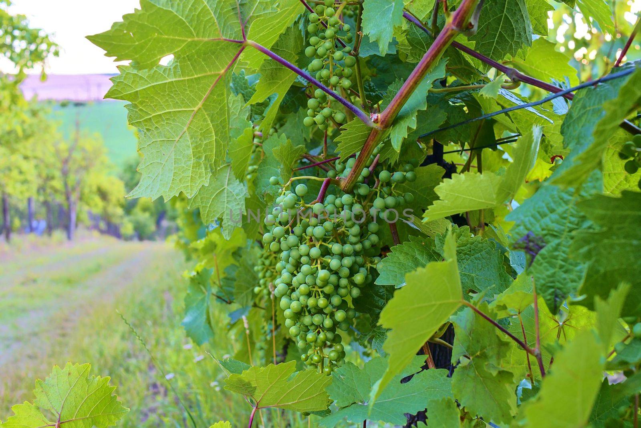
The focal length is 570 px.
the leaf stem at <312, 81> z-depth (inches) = 19.2
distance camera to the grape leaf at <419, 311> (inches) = 14.2
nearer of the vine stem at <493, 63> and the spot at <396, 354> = spot at <396, 354>
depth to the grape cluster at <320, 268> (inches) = 20.1
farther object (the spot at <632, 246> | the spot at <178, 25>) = spot at <178, 25>
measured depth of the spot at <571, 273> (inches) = 13.9
